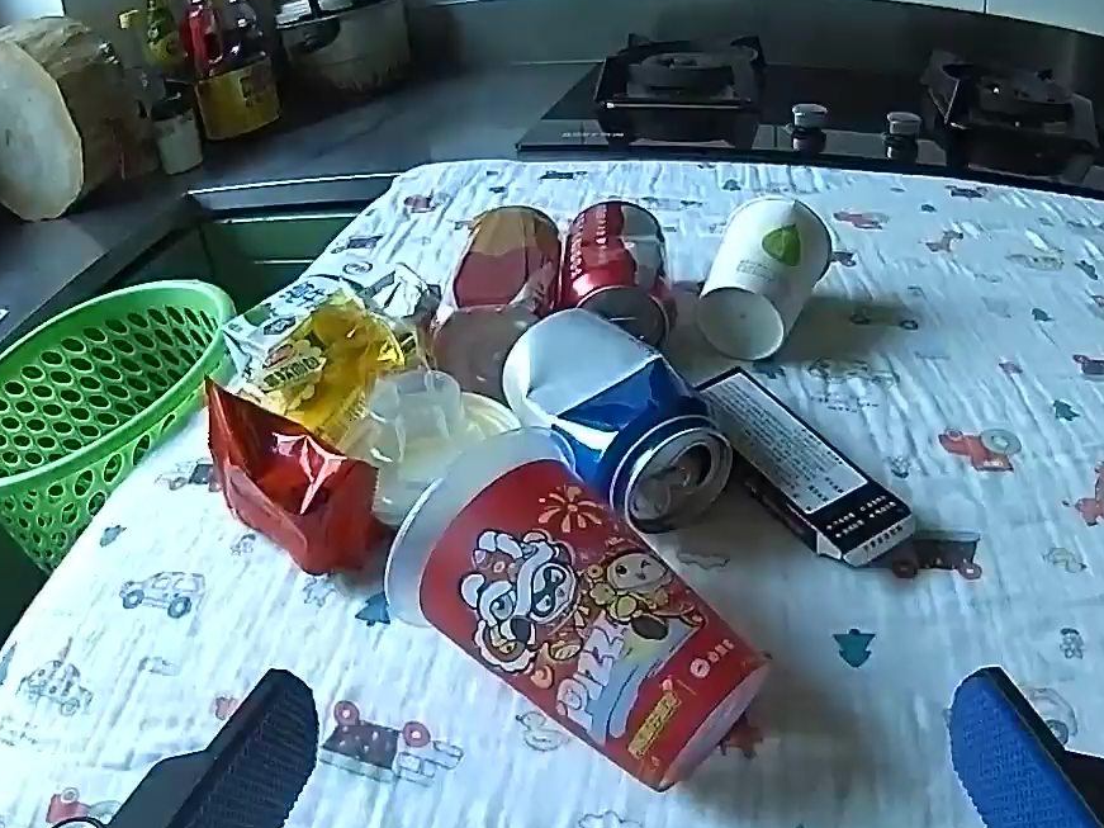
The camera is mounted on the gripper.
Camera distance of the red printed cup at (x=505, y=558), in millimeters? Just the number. 243
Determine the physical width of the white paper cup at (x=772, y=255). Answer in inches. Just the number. 2.2
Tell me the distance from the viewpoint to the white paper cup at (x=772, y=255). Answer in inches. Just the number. 16.5
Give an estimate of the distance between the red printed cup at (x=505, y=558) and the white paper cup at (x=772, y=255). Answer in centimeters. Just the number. 25.6
